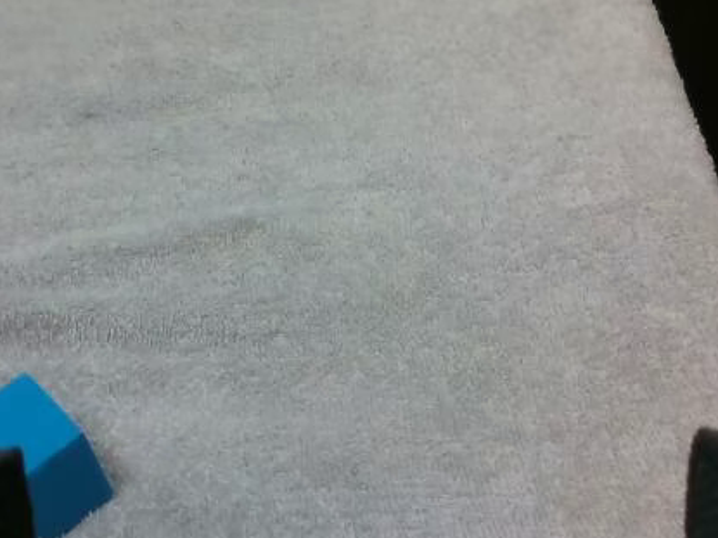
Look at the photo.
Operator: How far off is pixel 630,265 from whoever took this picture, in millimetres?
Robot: 426 mm.
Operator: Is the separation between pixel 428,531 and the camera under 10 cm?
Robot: No.
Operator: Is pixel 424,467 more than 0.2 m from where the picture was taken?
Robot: Yes.
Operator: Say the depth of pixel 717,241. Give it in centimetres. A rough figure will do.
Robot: 43 cm.
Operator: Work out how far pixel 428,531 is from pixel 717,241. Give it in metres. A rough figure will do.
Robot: 0.18 m.
